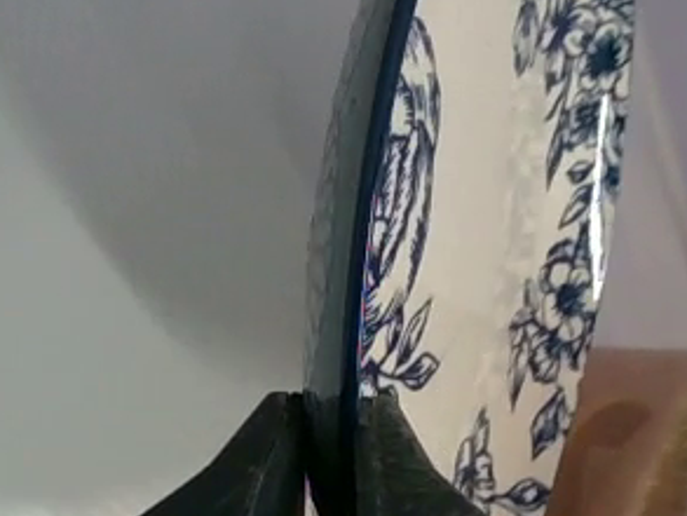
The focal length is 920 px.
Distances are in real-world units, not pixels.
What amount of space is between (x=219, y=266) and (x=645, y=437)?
180 mm

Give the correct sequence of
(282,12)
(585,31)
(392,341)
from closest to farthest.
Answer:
1. (392,341)
2. (585,31)
3. (282,12)

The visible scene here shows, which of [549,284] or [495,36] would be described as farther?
[549,284]

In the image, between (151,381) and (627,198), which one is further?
(627,198)

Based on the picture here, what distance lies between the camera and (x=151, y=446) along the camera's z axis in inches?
10.50

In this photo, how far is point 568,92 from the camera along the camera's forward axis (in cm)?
21.0

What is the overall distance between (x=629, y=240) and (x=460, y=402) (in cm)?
32.7

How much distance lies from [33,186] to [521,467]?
5.58 inches

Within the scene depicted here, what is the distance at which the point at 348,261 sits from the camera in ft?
0.407

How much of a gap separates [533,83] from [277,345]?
136 millimetres

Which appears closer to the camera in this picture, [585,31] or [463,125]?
[463,125]

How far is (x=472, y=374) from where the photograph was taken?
0.194 metres

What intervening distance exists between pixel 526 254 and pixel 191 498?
4.90 inches

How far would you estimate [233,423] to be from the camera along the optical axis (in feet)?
0.940

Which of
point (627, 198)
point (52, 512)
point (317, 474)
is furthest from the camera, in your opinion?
point (627, 198)

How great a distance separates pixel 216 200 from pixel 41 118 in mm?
58

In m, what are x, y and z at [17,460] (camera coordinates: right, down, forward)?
(-0.085, 0.053, 0.237)

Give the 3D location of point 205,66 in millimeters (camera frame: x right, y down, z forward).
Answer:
(-40, -56, 274)

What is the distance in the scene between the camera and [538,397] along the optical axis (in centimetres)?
22.0

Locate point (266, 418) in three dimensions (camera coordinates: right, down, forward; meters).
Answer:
(-0.011, 0.023, 0.129)

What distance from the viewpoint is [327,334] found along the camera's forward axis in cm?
12.8

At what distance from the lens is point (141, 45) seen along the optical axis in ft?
0.849

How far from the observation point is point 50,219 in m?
0.242
